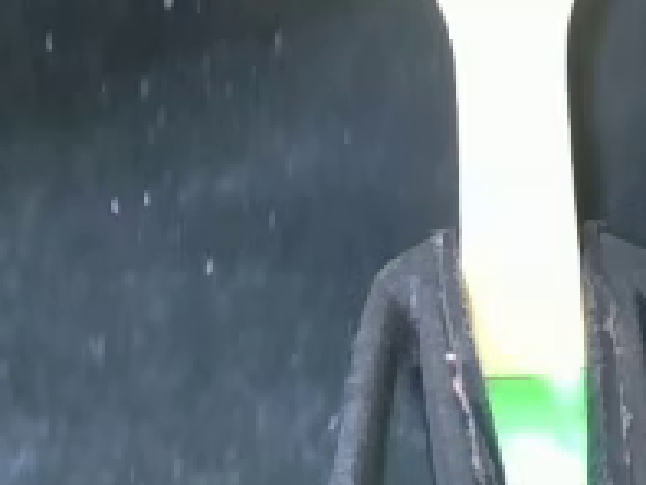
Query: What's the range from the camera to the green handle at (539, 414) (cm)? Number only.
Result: 11.5
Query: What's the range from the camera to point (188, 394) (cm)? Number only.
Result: 12.7
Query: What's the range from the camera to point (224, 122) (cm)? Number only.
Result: 12.0
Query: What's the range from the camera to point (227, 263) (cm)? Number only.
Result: 12.4
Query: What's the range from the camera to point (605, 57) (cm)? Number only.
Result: 11.8
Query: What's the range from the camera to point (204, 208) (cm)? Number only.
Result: 12.2
